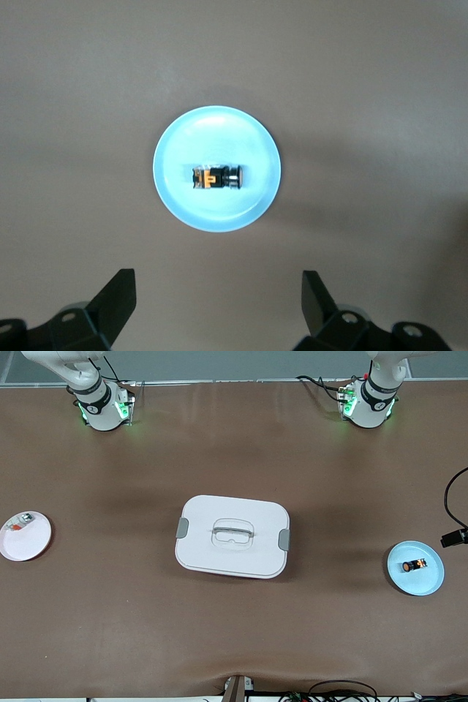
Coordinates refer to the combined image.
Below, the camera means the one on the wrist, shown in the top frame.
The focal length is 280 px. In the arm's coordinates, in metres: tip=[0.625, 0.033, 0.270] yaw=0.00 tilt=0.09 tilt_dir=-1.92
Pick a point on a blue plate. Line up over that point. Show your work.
Blue plate: at (216, 131)
Spot straight below the gripper: (235, 189)
Offset right in the picture ≈ -0.024 m
Offset up in the picture ≈ 0.086 m
Picture right, in the arm's axes = (cos(yaw), sin(yaw)) = (cos(0.00), sin(0.00)) = (1.000, 0.000)
Picture up, in the arm's axes = (-sin(yaw), cos(yaw)) = (0.000, 1.000)
Move = offset right × picture right + offset up × picture up = -0.024 × (1.000, 0.000) + 0.086 × (0.000, 1.000) = (-0.024, 0.086) m
Goal = tip + move = (0.625, 0.033) + (-0.024, 0.086) = (0.601, 0.119) m
Length of the move = √((-0.024)² + 0.086²) = 0.089 m
Lined up before the move (within 0.02 m)? 0.089 ≥ 0.02, so no
